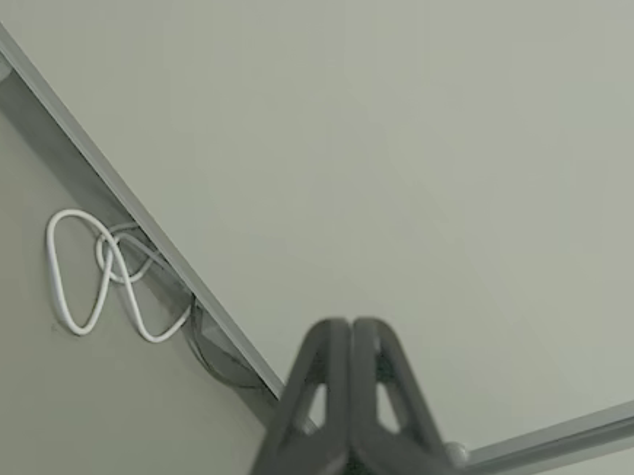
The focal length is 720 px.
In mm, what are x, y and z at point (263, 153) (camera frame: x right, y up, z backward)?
(-54, 87, -761)

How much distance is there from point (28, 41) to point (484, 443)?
706 millimetres

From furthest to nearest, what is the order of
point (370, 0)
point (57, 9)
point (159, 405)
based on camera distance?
point (159, 405)
point (57, 9)
point (370, 0)

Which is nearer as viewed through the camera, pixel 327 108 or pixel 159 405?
pixel 327 108

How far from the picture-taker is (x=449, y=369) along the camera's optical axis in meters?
0.853

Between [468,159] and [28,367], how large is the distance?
47.4 centimetres

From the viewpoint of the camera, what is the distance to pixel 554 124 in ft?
2.258

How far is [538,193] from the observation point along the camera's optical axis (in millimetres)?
725

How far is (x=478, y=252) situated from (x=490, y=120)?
0.150 m

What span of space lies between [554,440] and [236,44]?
61.4 centimetres

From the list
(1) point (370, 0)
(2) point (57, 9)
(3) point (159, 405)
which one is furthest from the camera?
(3) point (159, 405)

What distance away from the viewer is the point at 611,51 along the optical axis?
0.647 metres

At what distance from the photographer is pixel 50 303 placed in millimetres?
746

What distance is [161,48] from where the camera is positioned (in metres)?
0.727

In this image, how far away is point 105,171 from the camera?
2.640 ft

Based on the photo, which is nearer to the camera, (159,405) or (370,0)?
(370,0)

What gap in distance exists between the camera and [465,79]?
684 mm

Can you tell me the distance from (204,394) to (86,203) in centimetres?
27.2

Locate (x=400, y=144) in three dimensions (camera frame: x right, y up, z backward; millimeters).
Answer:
(86, 94, -728)

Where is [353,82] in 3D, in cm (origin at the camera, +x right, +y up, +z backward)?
(3.7, 15.1, -70.6)

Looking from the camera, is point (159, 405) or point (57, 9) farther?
point (159, 405)

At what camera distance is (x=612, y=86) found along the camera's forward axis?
66.2 centimetres

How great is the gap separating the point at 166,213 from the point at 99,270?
4.07 inches
